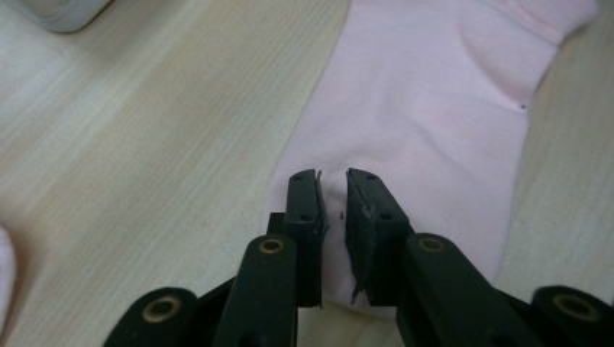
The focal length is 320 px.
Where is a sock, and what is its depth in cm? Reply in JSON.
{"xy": [414, 117], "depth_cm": 12.3}
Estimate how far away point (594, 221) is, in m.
0.108
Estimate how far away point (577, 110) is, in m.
0.120
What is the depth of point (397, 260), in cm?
7.3
